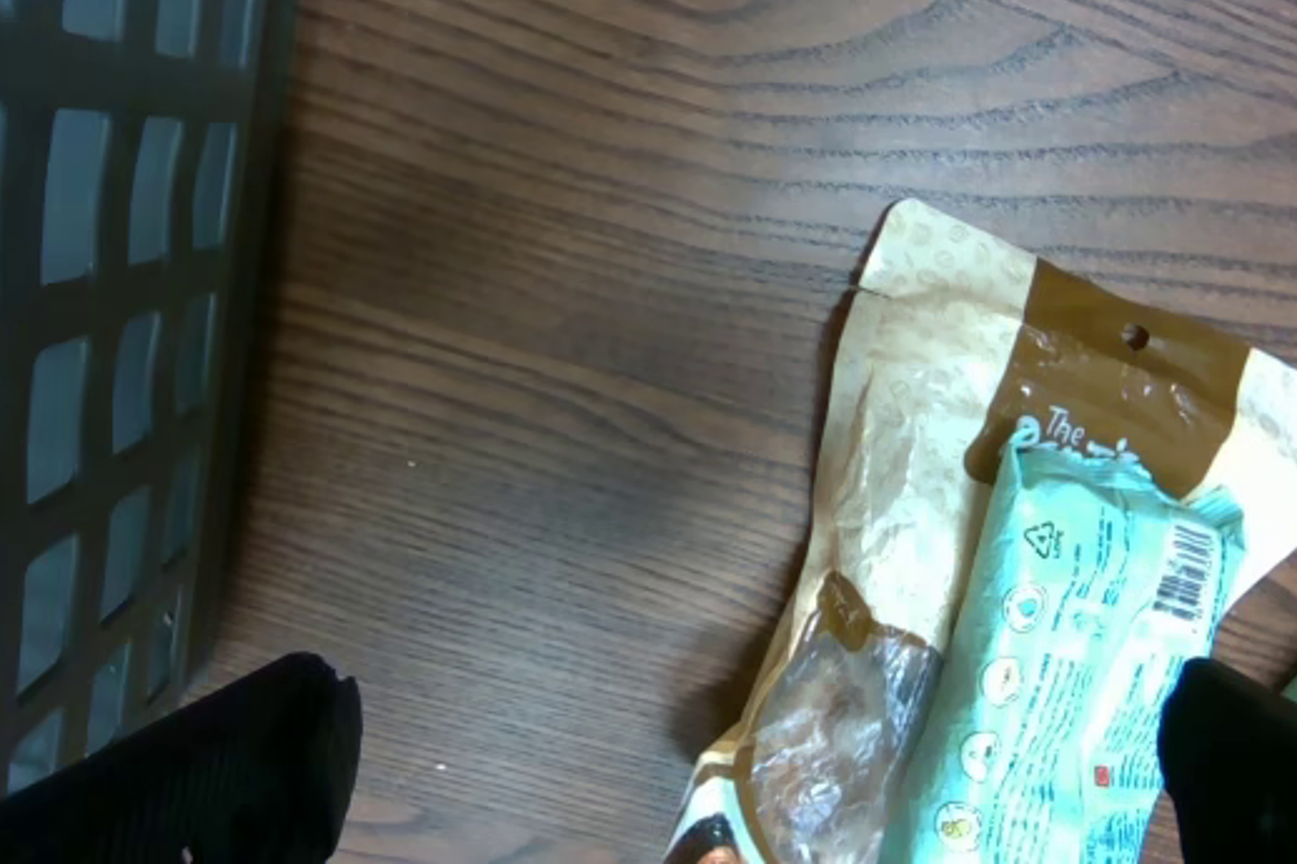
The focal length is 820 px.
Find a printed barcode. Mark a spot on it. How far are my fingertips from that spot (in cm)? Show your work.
Where the fingertips would meet: at (725, 702), depth ≈ 9.5 cm
Printed barcode: at (1193, 547), depth ≈ 21.5 cm
Ahead = object depth − fingertip depth = 21.5 − 9.5 = 12.0 cm
Right of the fingertips ≈ 12.3 cm
Down from the fingertips ≈ 0.1 cm
Straight-line distance = √(ahead² + right² + down²) = √(12.0² + 12.3² + 0.1²) = 17.2 cm
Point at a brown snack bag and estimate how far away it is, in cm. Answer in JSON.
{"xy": [997, 351], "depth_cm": 21.5}
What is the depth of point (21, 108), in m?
0.107
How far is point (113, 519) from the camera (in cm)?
16.1
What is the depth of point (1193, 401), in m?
0.225
